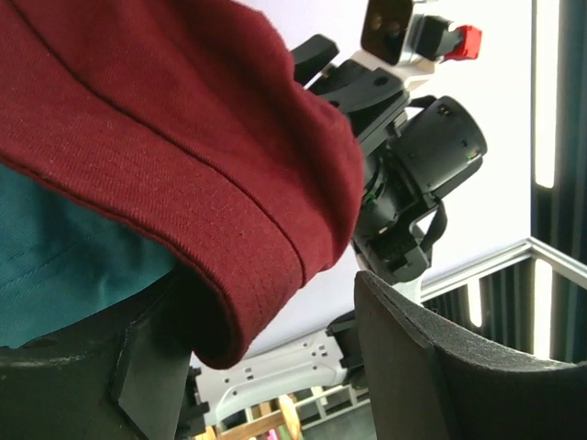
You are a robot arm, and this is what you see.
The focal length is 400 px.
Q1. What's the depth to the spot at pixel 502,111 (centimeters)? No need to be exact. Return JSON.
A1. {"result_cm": 80}

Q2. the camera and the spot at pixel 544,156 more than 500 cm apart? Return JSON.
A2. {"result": false}

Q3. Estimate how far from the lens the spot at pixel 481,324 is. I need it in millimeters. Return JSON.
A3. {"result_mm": 3462}

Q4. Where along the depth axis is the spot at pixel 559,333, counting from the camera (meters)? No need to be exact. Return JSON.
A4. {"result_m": 2.63}

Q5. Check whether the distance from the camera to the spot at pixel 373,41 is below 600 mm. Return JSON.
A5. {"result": true}

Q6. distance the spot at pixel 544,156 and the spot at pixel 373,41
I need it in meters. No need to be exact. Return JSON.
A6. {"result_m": 2.43}

